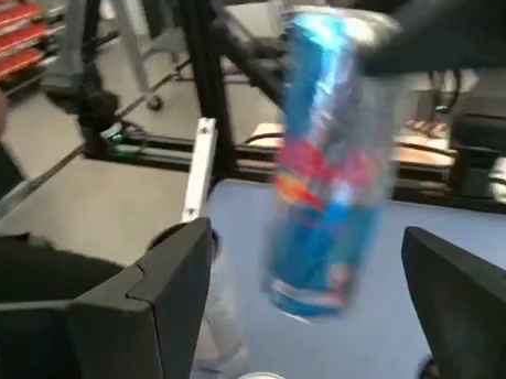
Range to the slim Red Bull can at column 334, row 176 in millimetres? No need to be exact. Number only.
152
Relative to my gripper, is the slim Red Bull can at column 334, row 176 on the left or the right?
right
